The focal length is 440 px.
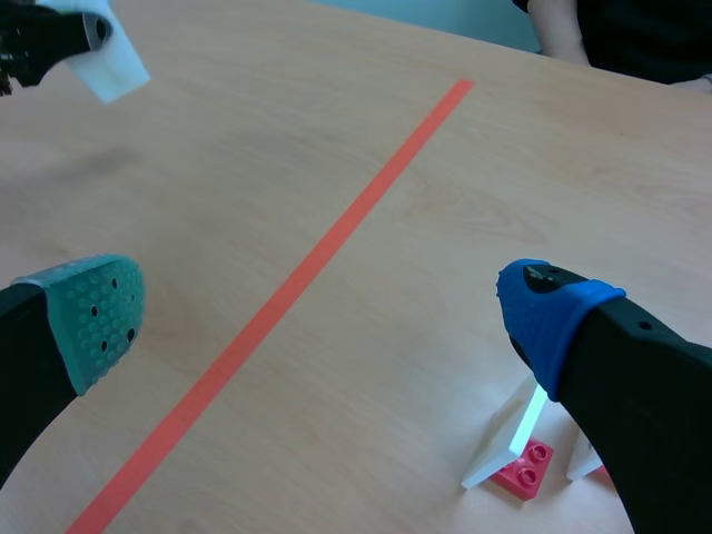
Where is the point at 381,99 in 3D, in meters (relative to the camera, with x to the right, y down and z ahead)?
(0.022, -0.197, 0.518)

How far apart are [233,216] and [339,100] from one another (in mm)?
204

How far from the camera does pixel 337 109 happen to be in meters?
0.51

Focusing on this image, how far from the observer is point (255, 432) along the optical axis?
1.001ft

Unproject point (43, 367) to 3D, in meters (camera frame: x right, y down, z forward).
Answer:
(-0.060, 0.019, 0.080)

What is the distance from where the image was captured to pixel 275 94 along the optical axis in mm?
534

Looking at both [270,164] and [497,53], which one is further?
[497,53]

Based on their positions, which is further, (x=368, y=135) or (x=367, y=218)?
(x=368, y=135)

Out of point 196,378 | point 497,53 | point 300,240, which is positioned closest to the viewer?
point 196,378

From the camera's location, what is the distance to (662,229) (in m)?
0.39

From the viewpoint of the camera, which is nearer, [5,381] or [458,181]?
[5,381]

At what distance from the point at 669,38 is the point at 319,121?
0.54 metres

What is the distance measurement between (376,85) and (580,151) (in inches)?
9.79

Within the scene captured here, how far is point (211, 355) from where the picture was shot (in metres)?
0.34

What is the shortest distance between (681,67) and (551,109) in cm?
31.5

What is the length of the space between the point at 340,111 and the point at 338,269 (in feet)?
0.73

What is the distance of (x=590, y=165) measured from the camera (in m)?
0.44

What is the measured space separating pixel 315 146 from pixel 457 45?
0.27 m

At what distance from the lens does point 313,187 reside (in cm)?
43.8

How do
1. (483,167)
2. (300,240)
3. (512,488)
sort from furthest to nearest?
(483,167) → (300,240) → (512,488)

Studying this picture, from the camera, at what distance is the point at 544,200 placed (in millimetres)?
416

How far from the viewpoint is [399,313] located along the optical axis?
355 mm

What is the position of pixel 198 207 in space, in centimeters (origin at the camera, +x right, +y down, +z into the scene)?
(-16.3, -5.7, 43.1)
